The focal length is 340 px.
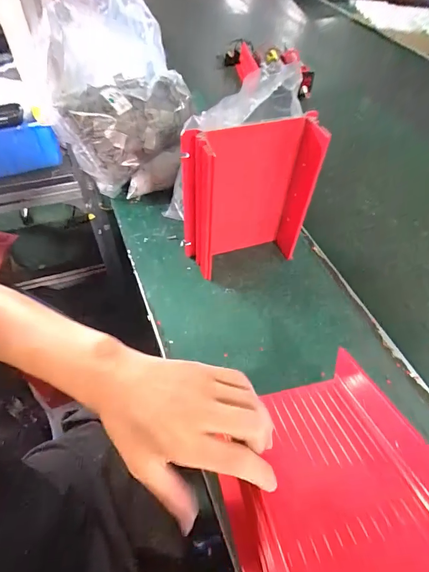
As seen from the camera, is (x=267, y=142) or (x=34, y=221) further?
(x=34, y=221)

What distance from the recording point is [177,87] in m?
0.591

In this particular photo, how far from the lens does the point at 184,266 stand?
1.670ft

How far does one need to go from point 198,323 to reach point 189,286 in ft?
0.202

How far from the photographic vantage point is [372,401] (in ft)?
1.020

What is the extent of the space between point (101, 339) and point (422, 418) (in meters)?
0.359

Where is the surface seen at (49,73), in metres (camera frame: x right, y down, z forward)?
(-0.251, -0.322, 0.515)

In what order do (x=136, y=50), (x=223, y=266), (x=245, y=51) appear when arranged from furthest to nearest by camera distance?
1. (x=245, y=51)
2. (x=136, y=50)
3. (x=223, y=266)

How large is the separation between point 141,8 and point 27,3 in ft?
0.568

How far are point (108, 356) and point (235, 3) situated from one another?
132.4 cm

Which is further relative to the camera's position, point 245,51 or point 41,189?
point 245,51

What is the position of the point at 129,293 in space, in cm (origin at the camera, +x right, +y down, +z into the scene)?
(-22.7, 2.0, 91.3)

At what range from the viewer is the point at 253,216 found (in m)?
0.466

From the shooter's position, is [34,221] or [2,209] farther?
[34,221]

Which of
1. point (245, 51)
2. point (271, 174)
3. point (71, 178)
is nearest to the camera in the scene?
point (271, 174)

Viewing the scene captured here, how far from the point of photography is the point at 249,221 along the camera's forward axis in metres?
0.474

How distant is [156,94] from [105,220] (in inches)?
11.43

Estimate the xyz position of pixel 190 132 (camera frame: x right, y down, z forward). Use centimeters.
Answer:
(-2.5, -15.6, 34.6)

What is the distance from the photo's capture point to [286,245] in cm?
51.0

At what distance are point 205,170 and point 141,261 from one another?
0.197 metres

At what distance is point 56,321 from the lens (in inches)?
11.72

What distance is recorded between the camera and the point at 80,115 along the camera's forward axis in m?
0.519

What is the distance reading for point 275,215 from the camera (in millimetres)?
468
